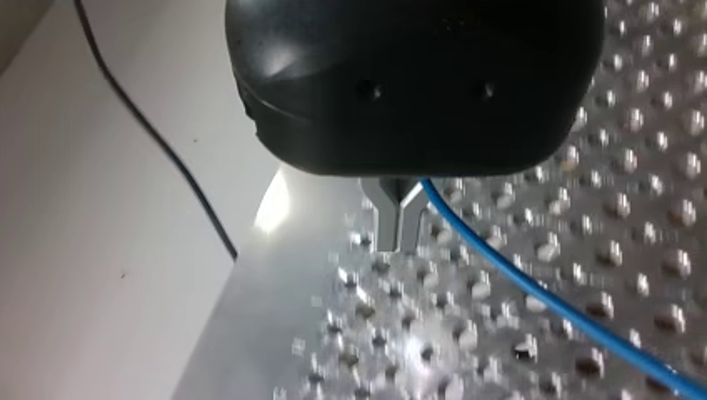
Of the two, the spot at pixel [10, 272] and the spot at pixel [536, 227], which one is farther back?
the spot at pixel [10, 272]
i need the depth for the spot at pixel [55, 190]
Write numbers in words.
one hundred forty-three centimetres
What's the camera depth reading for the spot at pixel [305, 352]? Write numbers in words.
twenty centimetres
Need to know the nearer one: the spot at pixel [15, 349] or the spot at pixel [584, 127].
the spot at pixel [584, 127]
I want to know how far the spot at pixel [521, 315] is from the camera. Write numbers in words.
eighteen centimetres
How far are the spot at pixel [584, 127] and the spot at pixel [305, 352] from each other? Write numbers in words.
fourteen centimetres
